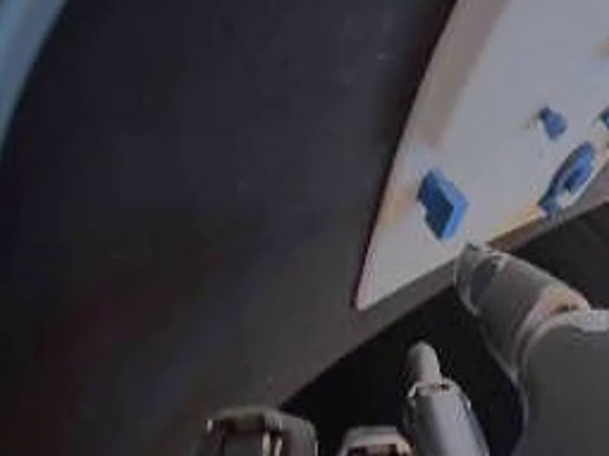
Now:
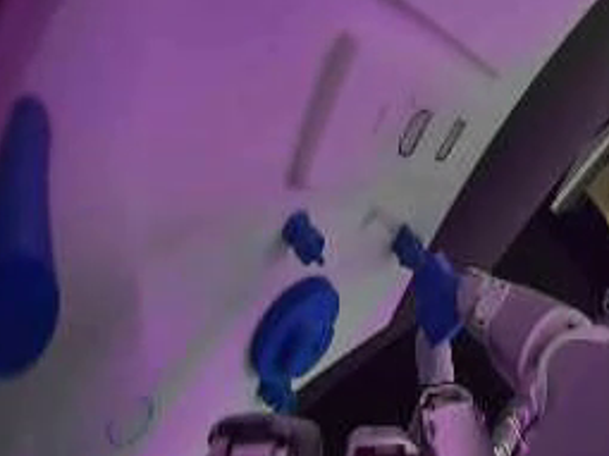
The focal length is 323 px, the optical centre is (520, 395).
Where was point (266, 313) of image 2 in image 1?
[571, 150]
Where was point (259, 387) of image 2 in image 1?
[539, 196]
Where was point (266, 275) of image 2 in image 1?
[585, 129]
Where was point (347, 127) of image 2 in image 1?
out of view
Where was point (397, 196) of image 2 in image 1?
out of view
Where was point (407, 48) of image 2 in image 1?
out of view
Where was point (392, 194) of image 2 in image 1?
out of view
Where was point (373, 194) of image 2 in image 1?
out of view
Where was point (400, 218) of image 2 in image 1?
out of view
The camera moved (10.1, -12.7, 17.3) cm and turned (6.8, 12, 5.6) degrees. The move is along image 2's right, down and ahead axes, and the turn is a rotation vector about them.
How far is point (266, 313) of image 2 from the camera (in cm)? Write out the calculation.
Same point in image 1: (571, 150)
Lens distortion: too large to triangulate
Depth ≈ 13.3 cm
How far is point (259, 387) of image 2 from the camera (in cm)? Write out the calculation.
Same point in image 1: (539, 196)
Lens distortion: too large to triangulate
Depth ≈ 16.4 cm
